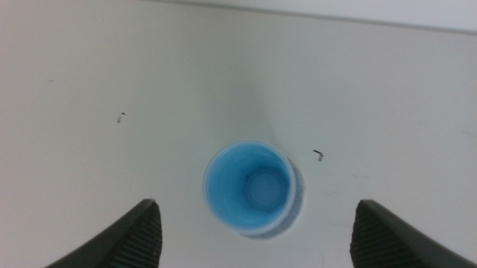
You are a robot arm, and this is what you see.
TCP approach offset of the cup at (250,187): 200 mm.
